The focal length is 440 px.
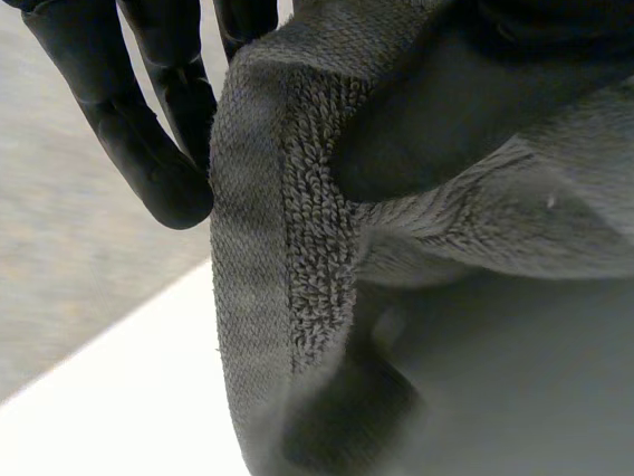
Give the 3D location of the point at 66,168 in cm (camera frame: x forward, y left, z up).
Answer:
(60.1, 35.2, 9.8)

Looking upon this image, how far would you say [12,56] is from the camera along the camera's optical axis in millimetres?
554

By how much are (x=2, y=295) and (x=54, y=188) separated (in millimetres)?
163

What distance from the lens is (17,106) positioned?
56.5 cm

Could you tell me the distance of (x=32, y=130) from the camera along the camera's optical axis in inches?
22.68

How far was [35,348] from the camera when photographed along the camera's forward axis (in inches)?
24.22

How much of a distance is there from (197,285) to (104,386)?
0.181m

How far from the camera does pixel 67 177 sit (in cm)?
60.2

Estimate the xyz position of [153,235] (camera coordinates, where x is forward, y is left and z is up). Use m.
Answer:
(0.665, 0.251, 0.004)

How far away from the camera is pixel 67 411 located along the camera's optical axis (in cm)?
51.9

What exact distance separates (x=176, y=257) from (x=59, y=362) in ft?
0.739

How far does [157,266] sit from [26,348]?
0.211 metres

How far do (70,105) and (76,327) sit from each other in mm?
320

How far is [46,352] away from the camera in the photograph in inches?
24.49

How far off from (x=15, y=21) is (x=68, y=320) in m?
0.411

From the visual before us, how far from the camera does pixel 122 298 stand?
0.659 m

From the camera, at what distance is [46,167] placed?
59.0 cm

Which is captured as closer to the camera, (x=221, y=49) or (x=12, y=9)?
(x=12, y=9)

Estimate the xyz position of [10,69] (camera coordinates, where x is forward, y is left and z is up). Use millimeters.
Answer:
(555, 403, 221)

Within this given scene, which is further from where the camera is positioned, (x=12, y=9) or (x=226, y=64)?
(x=226, y=64)

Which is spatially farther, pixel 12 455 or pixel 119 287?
pixel 119 287
